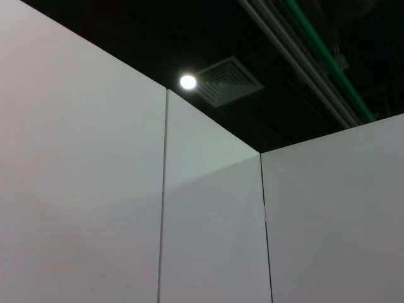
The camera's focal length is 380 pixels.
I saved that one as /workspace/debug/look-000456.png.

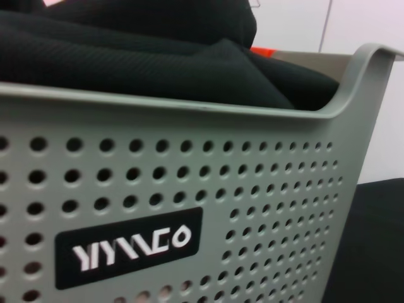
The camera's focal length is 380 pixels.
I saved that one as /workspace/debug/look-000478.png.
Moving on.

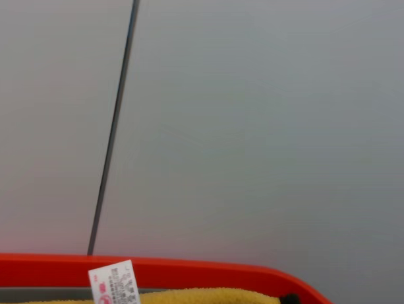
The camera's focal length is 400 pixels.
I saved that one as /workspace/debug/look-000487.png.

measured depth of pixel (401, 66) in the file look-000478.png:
0.6m
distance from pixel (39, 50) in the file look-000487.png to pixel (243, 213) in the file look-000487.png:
0.2m
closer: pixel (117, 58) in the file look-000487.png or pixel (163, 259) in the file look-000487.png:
Pixel (117, 58) in the file look-000487.png
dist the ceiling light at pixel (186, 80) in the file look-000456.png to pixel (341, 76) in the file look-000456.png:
1.4m
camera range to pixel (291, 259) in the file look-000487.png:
0.4m
